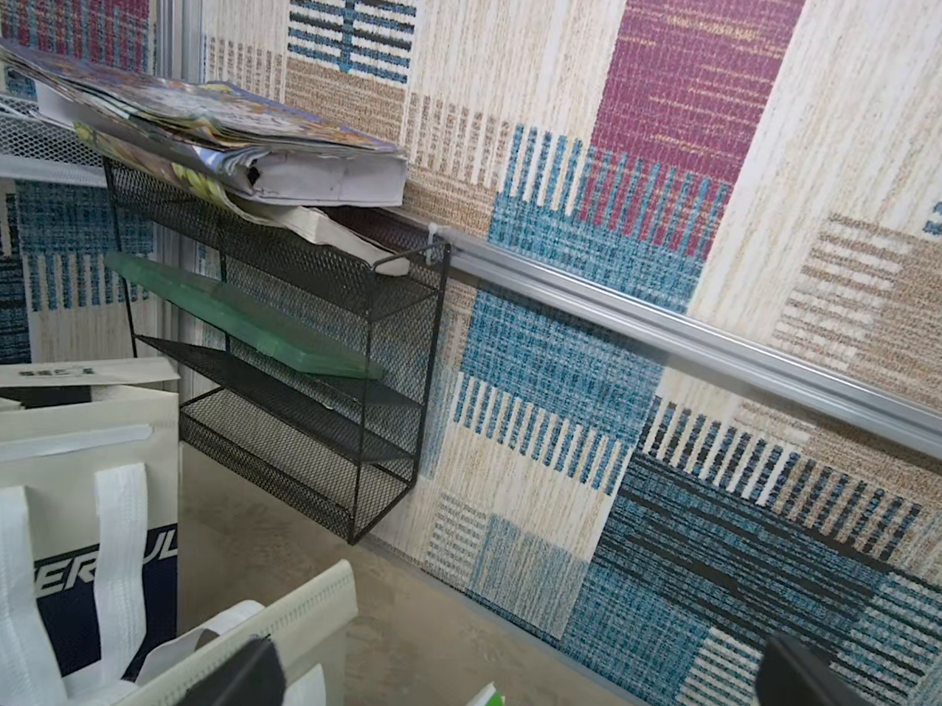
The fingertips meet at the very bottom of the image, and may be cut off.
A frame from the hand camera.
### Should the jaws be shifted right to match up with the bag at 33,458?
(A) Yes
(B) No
B

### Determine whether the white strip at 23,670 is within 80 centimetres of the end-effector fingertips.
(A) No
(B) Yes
B

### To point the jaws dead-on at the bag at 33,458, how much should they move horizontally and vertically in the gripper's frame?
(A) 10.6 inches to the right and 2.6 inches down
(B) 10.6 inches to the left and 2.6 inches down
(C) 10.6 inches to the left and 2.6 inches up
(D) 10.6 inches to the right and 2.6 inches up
B

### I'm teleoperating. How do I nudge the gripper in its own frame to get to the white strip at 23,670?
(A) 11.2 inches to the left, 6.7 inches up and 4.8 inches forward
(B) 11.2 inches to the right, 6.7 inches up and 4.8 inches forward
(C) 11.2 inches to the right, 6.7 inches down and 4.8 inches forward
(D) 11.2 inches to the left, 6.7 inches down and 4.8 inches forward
D

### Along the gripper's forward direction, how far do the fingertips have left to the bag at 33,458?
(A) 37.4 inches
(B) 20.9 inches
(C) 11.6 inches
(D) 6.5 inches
D

